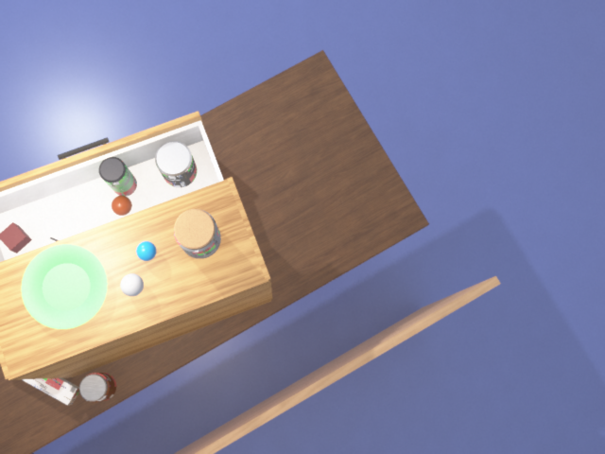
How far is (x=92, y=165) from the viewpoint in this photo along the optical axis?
1.597m

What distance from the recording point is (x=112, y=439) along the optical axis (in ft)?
8.416

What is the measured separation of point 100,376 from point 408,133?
1439 mm

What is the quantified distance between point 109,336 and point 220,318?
43.6 centimetres

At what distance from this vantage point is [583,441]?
8.552ft

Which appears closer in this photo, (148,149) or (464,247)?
(148,149)

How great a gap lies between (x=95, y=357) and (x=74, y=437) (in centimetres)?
101.6

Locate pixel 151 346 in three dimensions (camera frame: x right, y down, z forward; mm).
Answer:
(-366, 290, 1924)

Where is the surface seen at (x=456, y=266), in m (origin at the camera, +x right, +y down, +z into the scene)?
(0.523, 0.134, 2.697)

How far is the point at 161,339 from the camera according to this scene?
1.826 metres

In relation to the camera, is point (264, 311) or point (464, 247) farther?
point (464, 247)

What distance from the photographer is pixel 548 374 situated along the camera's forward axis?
8.668 ft

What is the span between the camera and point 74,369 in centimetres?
173.9

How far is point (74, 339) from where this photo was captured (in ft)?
4.868

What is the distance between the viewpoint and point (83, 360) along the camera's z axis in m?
1.640

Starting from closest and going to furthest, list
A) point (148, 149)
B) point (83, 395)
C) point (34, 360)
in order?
point (34, 360) < point (148, 149) < point (83, 395)

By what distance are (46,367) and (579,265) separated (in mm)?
1880
